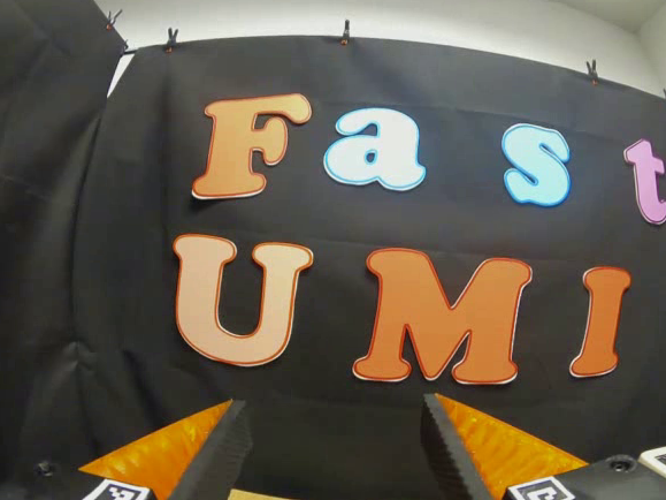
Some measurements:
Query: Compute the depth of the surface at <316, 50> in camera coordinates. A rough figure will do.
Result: 99 centimetres
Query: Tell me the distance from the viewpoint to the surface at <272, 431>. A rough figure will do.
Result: 74 centimetres
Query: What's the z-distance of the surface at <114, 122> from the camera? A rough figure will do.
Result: 92 centimetres
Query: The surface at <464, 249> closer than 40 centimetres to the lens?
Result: No
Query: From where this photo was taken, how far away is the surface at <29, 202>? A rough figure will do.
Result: 64 centimetres
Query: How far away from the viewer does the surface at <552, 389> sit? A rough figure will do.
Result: 73 centimetres
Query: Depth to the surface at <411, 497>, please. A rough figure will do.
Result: 70 centimetres
